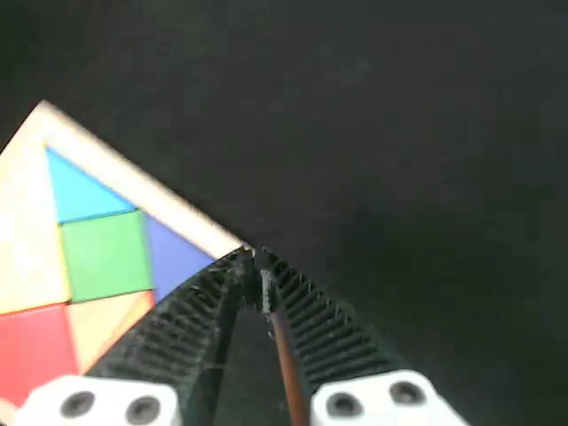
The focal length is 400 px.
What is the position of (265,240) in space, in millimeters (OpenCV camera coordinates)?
(-6, 16, 192)

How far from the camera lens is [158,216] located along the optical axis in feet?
0.61

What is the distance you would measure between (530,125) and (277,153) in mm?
127

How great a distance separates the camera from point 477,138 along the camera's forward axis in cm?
19.9

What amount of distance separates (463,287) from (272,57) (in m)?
0.15

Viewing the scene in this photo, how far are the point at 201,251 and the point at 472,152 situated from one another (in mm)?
140

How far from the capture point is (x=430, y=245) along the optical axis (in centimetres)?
19.9

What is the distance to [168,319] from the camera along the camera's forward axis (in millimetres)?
98

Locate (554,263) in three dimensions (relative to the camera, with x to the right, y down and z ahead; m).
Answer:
(0.140, 0.029, 0.206)

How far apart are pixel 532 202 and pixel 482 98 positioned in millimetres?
58

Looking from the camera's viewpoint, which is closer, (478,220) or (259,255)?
(259,255)

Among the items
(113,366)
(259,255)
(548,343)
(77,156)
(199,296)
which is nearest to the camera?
(113,366)

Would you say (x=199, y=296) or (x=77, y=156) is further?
(x=77, y=156)

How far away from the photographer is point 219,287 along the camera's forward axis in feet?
0.36

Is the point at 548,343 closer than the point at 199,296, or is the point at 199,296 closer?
the point at 199,296

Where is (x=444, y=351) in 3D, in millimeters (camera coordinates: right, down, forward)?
(82, 71, 201)

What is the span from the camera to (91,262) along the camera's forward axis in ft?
0.60

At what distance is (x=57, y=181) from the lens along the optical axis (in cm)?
17.9

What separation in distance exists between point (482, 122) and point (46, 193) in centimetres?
20.7

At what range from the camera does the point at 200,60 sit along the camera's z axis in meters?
0.19

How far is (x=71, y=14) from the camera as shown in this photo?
0.18 metres

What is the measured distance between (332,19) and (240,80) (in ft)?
0.17

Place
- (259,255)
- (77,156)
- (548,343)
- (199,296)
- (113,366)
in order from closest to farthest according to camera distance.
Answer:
(113,366), (199,296), (259,255), (77,156), (548,343)
